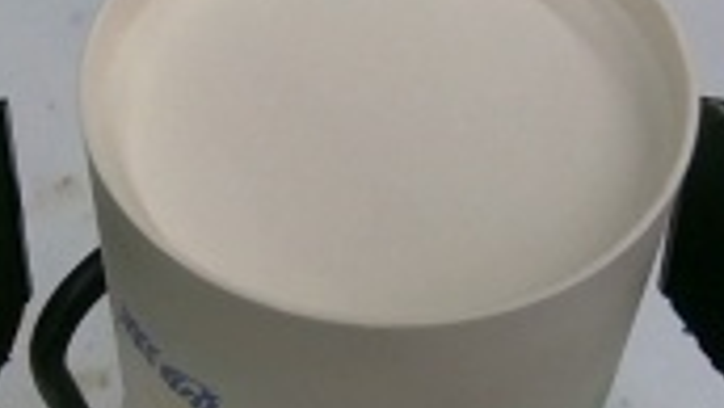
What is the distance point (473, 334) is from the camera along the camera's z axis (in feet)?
0.246

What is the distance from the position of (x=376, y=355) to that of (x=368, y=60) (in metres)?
0.033

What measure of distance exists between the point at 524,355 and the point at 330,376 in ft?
0.055

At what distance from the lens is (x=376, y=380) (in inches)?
3.04

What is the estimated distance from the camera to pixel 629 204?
0.281 ft

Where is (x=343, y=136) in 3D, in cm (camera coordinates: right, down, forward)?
(-0.2, -0.6, 8.9)

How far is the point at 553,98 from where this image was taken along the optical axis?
0.303ft

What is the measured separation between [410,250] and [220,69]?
0.027 meters

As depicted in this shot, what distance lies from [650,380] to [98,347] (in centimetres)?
16.7

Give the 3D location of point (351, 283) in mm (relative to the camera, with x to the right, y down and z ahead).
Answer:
(-1, 7, 80)

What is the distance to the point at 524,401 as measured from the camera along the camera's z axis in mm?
85

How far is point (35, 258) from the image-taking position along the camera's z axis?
0.972ft

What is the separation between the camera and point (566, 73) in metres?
0.094

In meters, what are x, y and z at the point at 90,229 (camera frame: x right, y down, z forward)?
(-0.093, 0.009, 0.304)

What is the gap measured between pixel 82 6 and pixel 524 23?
309 millimetres

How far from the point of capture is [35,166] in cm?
31.9

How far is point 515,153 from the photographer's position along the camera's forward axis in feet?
0.291
